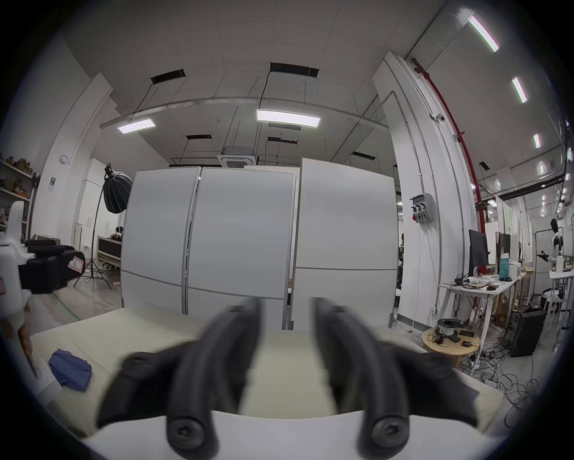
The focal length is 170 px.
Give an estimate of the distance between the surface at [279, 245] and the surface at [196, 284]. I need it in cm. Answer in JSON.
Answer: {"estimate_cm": 88.6}
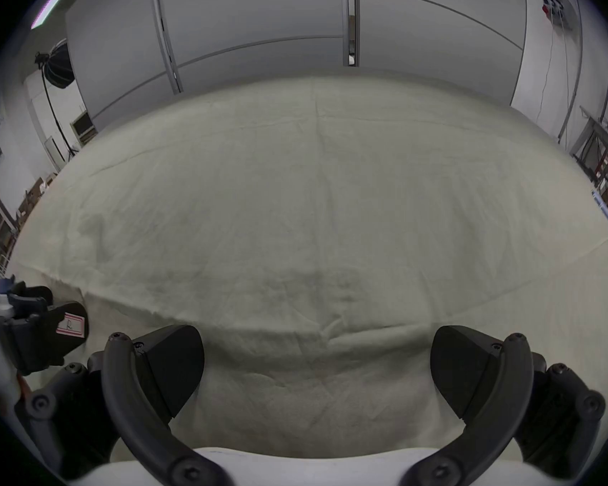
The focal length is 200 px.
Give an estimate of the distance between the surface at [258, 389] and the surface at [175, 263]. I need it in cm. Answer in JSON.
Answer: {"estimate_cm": 8.2}
